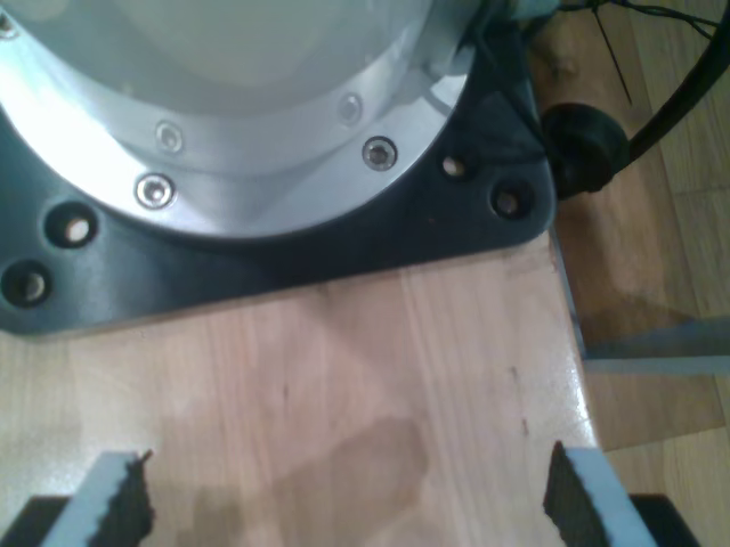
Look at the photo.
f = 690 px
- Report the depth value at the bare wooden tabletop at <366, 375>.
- 181 mm
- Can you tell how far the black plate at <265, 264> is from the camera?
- 160 mm
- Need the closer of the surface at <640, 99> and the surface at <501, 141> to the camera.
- the surface at <501, 141>
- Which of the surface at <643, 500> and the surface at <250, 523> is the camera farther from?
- the surface at <250, 523>
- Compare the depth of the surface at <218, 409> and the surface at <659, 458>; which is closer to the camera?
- the surface at <218, 409>
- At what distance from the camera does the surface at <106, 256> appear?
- 160 mm
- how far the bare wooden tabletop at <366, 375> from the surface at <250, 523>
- 46 mm
